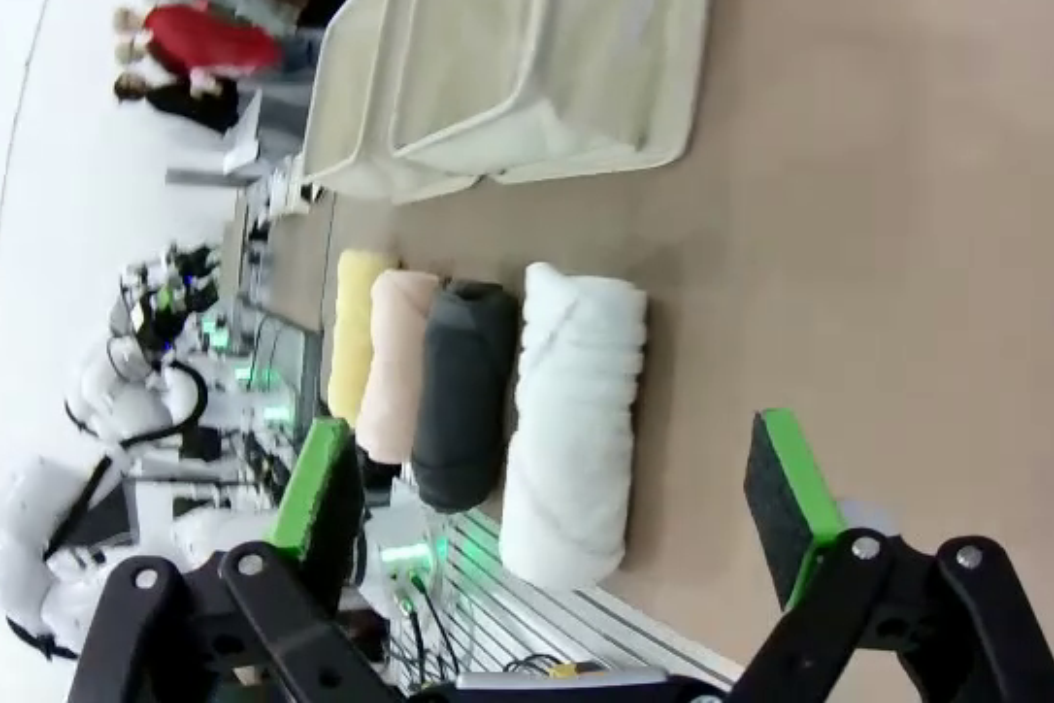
Input: Give me the width of the white towel seen at <571, 449>, please.
Output: ~2.9 inches
Input: For my depth test, please say which of the dark grey towel seen at <472, 323> and the white towel seen at <571, 449> is the farther object.
Output: The dark grey towel
Input: Could you tell me the width of the dark grey towel seen at <472, 323>?
Output: ~2.7 inches
Input: Please, the length of the dark grey towel seen at <472, 323>?
Output: ~8.0 inches
